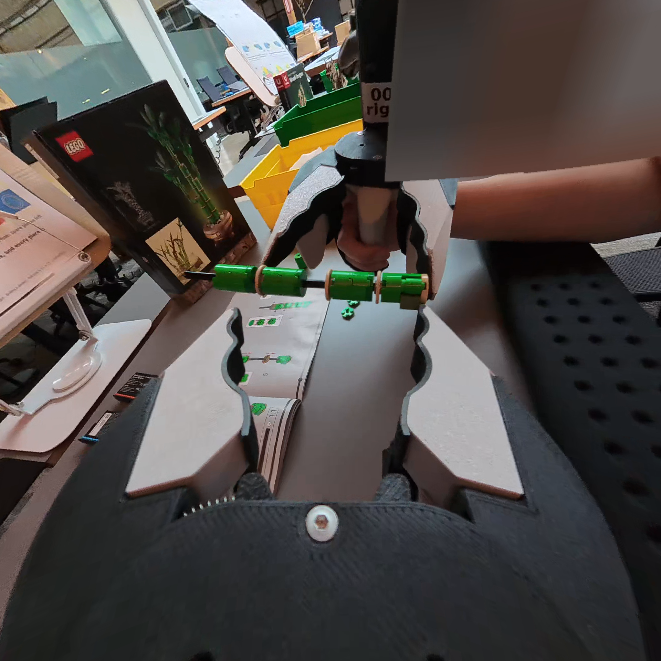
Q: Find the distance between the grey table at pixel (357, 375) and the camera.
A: Maybe 28.7 cm.
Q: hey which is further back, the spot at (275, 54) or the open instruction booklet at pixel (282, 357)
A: The spot at (275, 54) is deeper.
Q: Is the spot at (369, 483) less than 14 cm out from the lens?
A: No.
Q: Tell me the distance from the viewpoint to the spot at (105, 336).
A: Estimated at 48.8 cm.
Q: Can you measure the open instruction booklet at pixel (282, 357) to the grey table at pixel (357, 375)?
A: Looks like 9.7 cm.
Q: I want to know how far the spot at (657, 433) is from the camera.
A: I'd say 17.0 cm.
